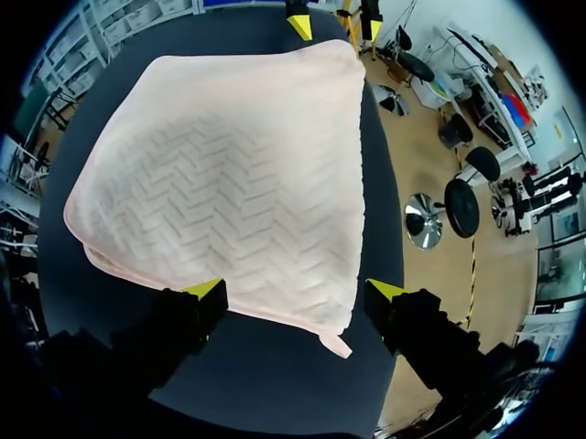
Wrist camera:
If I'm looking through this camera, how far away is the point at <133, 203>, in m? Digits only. 0.15
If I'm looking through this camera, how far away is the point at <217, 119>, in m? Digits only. 0.19
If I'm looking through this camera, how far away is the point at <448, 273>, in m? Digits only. 1.03
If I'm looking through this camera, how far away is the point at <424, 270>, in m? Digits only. 1.01
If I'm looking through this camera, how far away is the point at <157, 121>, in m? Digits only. 0.18
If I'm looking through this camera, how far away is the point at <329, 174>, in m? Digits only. 0.18
